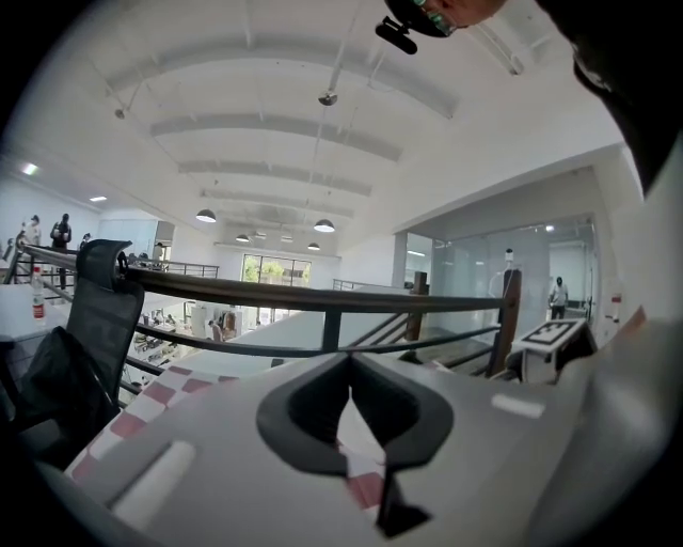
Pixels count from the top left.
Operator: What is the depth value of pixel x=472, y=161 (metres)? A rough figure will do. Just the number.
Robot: 1.39
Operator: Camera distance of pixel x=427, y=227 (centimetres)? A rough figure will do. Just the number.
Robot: 306
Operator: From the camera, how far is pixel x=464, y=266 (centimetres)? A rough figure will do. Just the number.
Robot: 348
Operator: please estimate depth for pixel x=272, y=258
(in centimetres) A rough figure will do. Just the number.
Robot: 512
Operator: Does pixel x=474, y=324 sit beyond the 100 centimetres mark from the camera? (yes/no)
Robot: Yes
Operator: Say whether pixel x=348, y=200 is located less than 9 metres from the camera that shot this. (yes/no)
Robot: Yes
